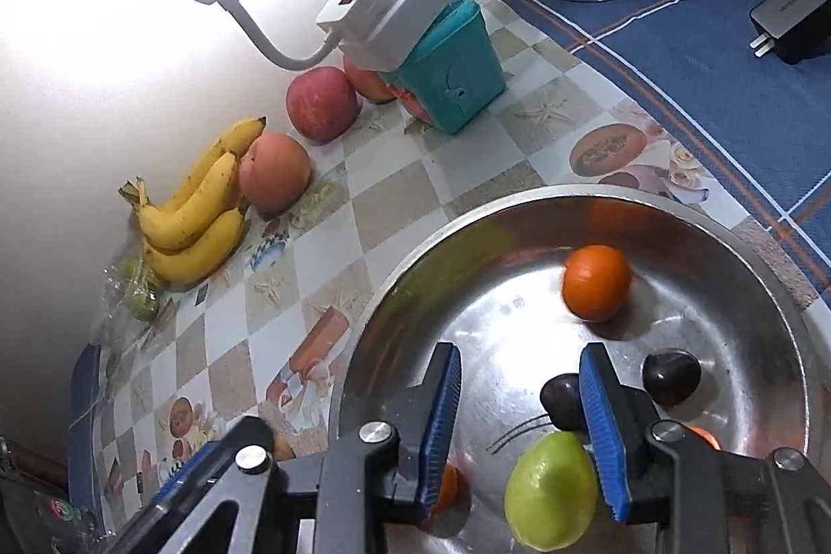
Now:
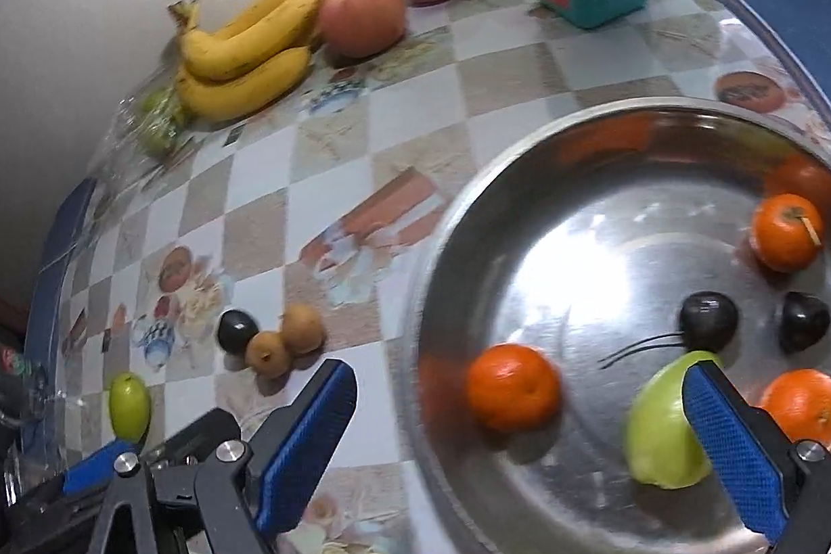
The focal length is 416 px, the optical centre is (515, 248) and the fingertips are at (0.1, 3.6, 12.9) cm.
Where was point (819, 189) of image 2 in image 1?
[670, 237]
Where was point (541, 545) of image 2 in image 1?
out of view
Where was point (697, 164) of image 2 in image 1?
[557, 246]
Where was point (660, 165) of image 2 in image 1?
[520, 259]
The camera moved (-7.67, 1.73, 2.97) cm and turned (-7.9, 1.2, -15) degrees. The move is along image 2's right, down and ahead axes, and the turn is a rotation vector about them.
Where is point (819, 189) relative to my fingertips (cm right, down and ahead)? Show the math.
Same point in image 1: (670, 237)
Lens distortion: too large to triangulate
Depth by eye ≈ 16.5 cm
Right of the camera ≈ 15.2 cm
Down from the camera ≈ -2.9 cm
From the fingertips = (right, down, depth) - fingertips = (15.2, -2.9, 16.5) - (0.1, 3.6, 12.9) = (15.1, -6.5, 3.6) cm
Between the fingers? no
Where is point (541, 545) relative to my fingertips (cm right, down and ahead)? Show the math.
Same point in image 1: out of view, so can't triangulate
Depth by eye ≈ 13.2 cm
Right of the camera ≈ 1.0 cm
Down from the camera ≈ 11.6 cm
From the fingertips = (right, down, depth) - fingertips = (1.0, 11.6, 13.2) - (0.1, 3.6, 12.9) = (0.9, 8.0, 0.3) cm
Between the fingers? no
